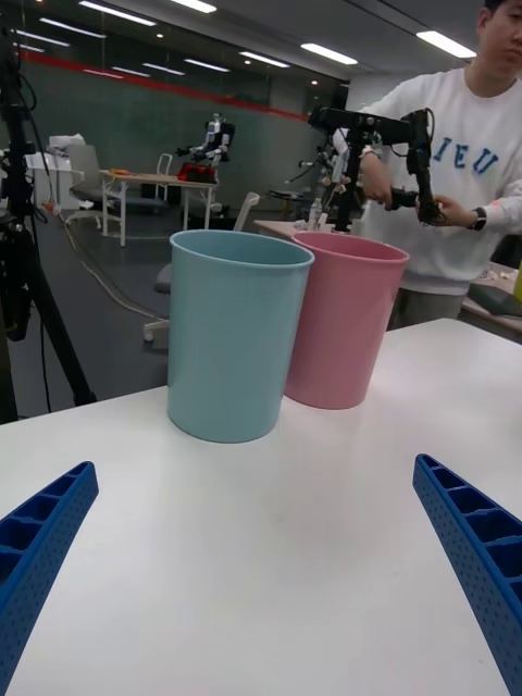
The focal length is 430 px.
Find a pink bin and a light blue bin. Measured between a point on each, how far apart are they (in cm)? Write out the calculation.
Pink bin: at (348, 298), depth ~ 49.8 cm
Light blue bin: at (234, 318), depth ~ 40.0 cm
Offset across the image ~ 13.1 cm
Depth offset = 49.8 - 40.0 = 9.8 cm
Distance = sqrt(offset across the image**2 + depth offset**2) = sqrt(13.1**2 + 9.8**2) = 16.4 cm
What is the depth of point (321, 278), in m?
0.50
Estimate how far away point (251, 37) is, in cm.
484.0
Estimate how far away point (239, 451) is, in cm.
46.3
